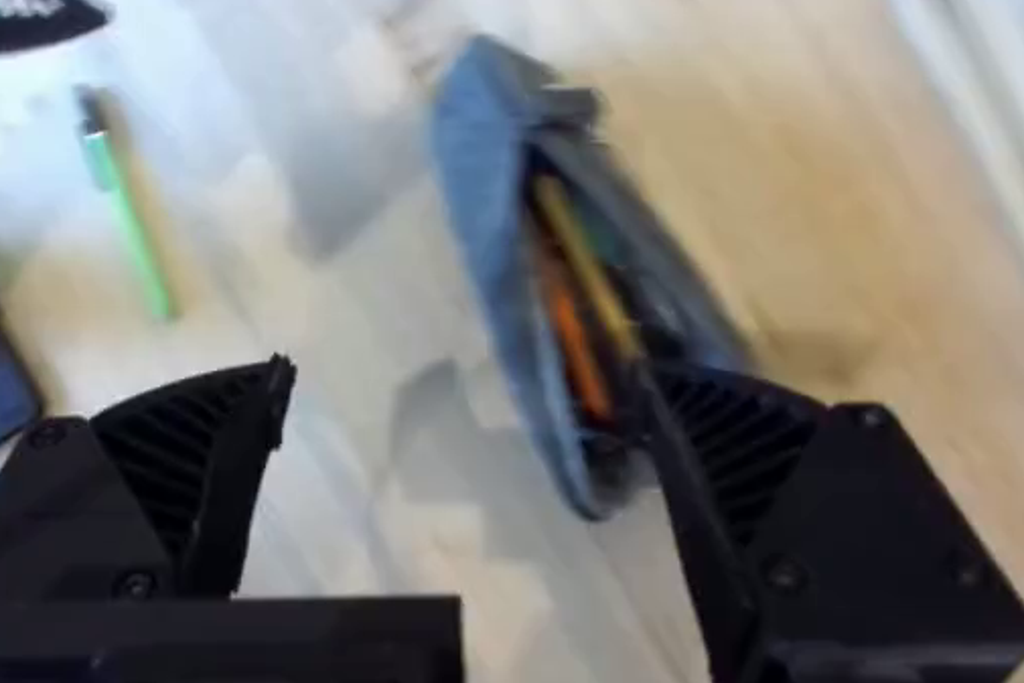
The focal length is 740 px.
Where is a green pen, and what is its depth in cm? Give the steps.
Pixel: (100, 153)
Edges: (78, 87), (160, 319)
Size in the image = √((160 - 78)² + (319 - 87)²) = 246 px
Physical size ≈ 14.8 cm
Depth = focal length · physical size / size in the image = 740 · 14.8 / 246 = 44.5 cm
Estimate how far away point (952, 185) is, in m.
0.38
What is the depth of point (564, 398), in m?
0.33
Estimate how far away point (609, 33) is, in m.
0.40
